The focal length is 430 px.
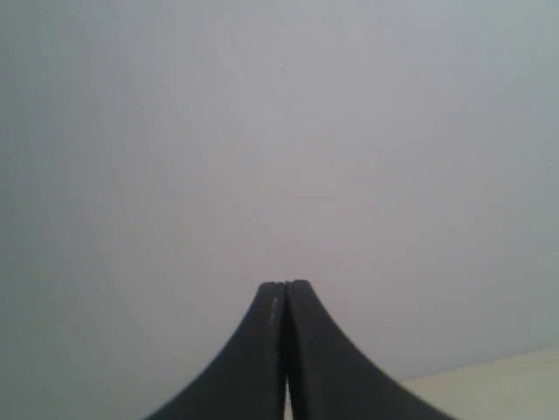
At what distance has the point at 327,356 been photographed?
0.079 meters

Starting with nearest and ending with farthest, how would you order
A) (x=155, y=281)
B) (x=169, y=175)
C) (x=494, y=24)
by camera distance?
1. (x=494, y=24)
2. (x=169, y=175)
3. (x=155, y=281)

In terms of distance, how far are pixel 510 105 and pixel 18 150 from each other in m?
0.793

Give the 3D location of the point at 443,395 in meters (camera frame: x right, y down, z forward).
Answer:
(0.227, 0.276, 0.596)

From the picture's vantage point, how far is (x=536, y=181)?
0.565m

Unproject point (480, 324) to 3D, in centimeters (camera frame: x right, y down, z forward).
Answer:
(29.2, 18.8, 62.6)

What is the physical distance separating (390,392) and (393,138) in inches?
22.14

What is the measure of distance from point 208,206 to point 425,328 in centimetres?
38.8

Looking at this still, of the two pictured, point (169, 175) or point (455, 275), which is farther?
point (169, 175)

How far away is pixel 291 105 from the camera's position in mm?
628

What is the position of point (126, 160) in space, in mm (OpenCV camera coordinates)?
(-255, -55, 727)

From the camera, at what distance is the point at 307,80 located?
0.612 m

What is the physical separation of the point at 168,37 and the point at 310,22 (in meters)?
0.214

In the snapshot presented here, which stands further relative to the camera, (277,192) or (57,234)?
(57,234)

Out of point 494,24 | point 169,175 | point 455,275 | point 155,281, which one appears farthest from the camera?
point 155,281

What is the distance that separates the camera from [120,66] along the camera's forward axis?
676 mm

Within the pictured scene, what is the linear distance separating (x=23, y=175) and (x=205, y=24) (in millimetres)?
443

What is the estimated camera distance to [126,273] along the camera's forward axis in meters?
0.797

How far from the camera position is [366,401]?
65mm

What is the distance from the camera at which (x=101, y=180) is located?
2.449 ft

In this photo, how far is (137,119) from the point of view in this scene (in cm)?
70.0

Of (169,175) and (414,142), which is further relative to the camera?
(169,175)

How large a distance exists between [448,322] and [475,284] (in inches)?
2.80
